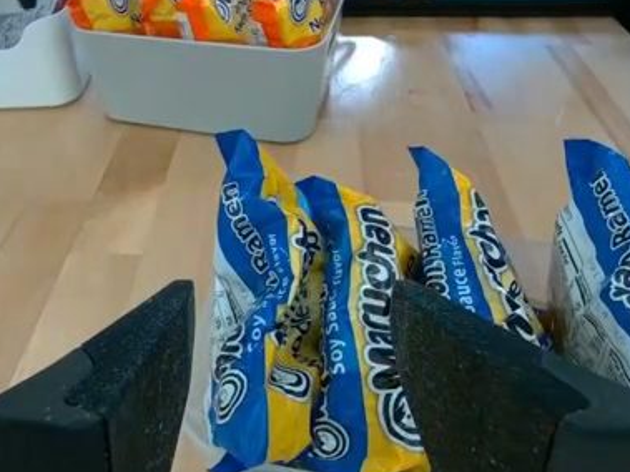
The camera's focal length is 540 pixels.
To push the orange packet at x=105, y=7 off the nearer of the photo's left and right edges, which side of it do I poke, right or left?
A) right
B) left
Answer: A) right
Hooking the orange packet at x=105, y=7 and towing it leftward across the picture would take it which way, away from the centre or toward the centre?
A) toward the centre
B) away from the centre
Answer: B) away from the centre
